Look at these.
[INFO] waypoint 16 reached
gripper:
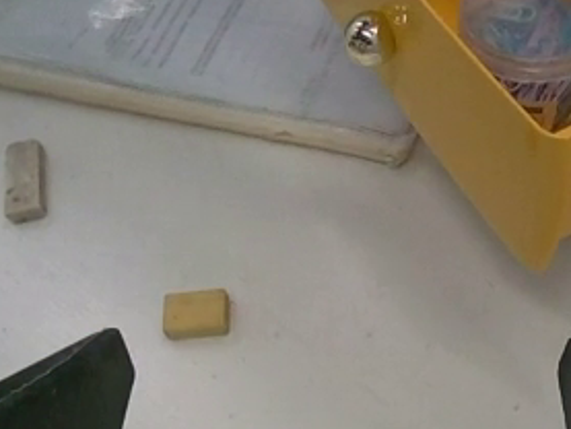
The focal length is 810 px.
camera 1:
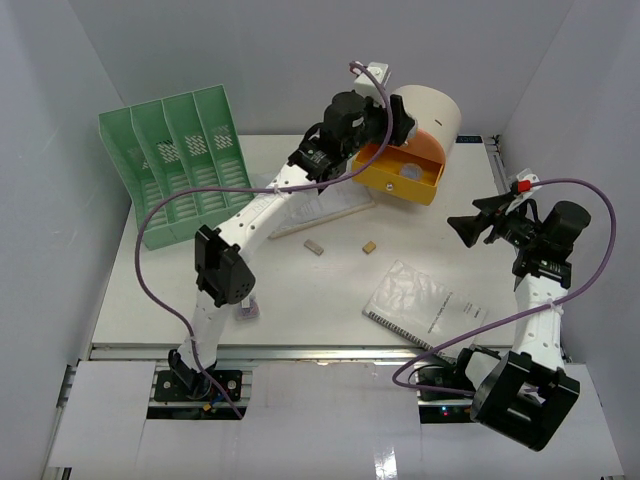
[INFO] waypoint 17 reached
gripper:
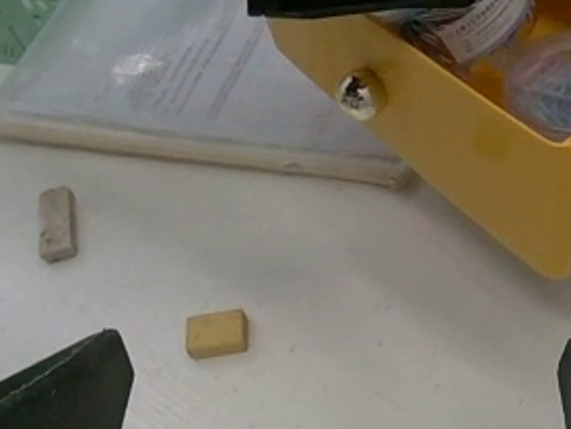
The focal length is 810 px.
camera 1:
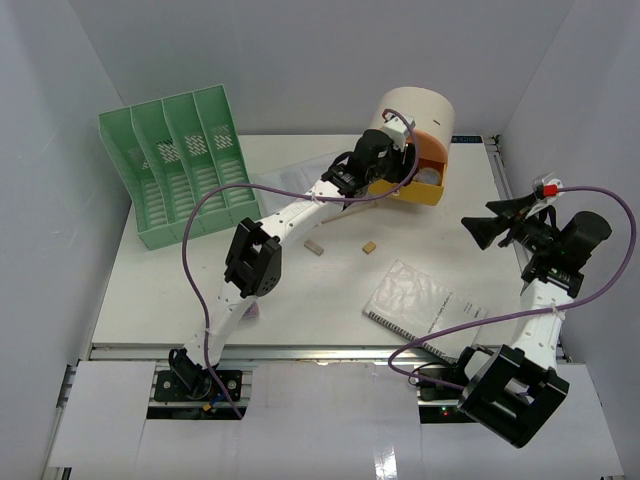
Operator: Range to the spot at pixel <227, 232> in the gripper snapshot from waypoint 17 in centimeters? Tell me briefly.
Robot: About 51.0 centimetres from the camera.
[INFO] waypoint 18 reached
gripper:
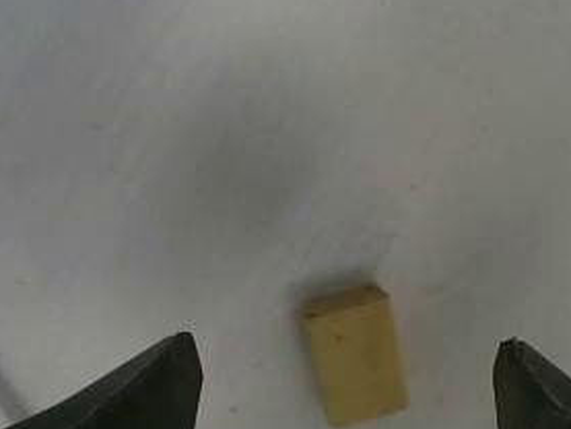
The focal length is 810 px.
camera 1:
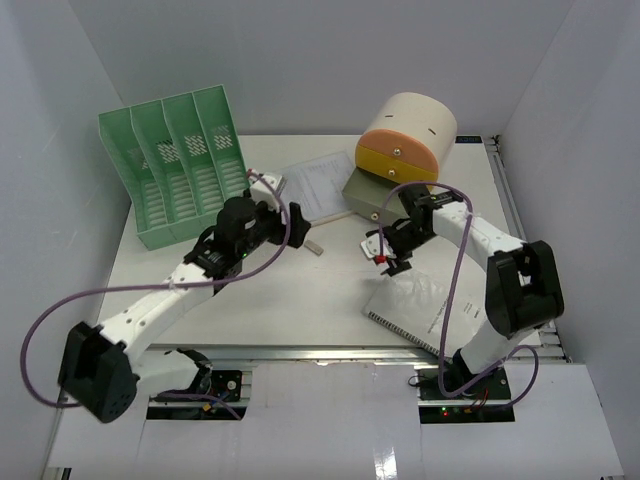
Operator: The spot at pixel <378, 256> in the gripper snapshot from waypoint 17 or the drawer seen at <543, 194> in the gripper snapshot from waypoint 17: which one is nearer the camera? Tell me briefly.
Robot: The drawer seen at <543, 194> in the gripper snapshot from waypoint 17.
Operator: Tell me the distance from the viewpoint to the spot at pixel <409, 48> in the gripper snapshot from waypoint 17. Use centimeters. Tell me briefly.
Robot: The depth is 31.9 centimetres.
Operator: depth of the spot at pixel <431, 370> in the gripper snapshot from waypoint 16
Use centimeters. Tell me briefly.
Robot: Around 39.2 centimetres.
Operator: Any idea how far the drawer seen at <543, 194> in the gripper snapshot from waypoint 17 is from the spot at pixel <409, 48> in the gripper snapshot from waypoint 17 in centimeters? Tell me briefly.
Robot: About 7.8 centimetres, straight-line.
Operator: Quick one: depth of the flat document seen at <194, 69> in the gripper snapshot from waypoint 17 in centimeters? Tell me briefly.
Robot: The depth is 61.0 centimetres.
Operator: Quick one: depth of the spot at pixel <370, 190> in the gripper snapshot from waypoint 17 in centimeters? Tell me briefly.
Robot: Roughly 50.3 centimetres from the viewpoint.
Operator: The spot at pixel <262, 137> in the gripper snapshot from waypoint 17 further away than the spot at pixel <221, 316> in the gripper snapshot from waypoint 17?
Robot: yep
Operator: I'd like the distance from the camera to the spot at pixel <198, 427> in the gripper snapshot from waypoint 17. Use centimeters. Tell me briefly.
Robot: The spot at pixel <198, 427> in the gripper snapshot from waypoint 17 sits about 42.7 centimetres away.
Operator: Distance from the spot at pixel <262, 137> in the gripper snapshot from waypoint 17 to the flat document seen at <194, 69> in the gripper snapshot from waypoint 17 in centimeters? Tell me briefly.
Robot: Estimated: 9.7 centimetres.
